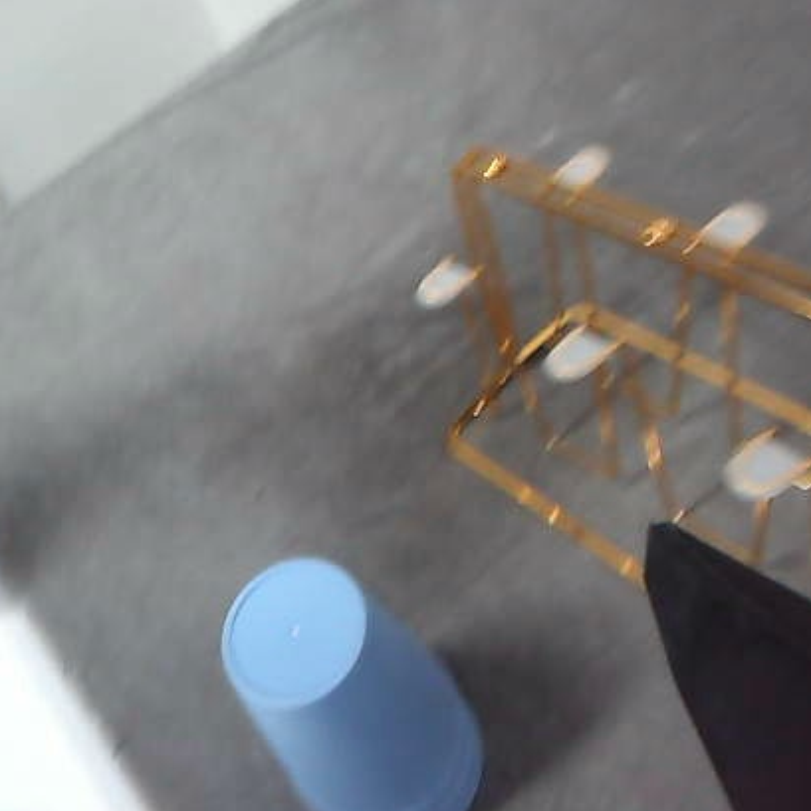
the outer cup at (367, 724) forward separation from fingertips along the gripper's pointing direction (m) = 0.162
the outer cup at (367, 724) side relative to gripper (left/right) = right
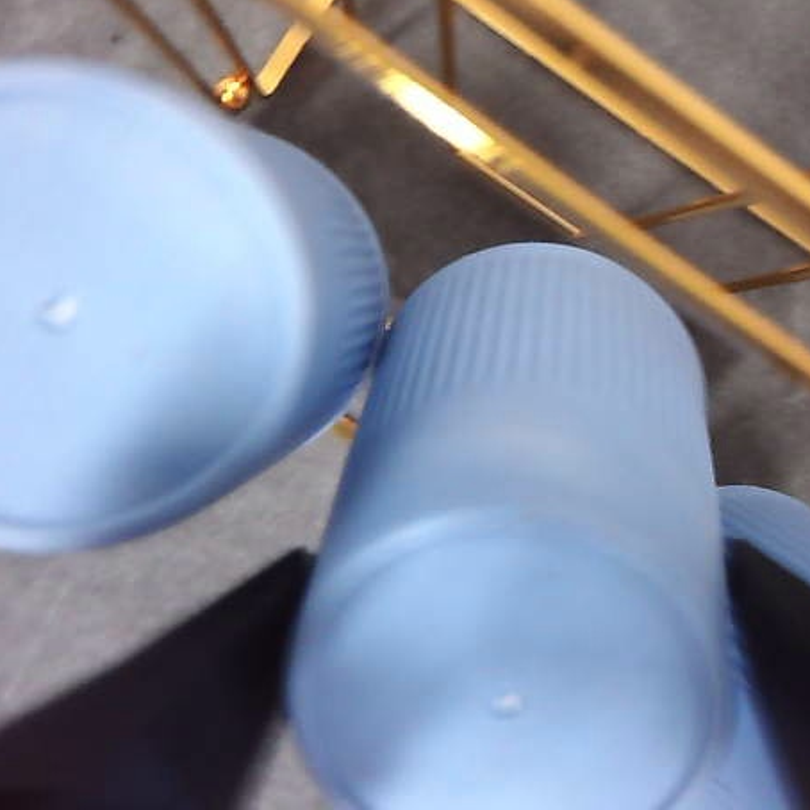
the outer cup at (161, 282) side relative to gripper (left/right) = left
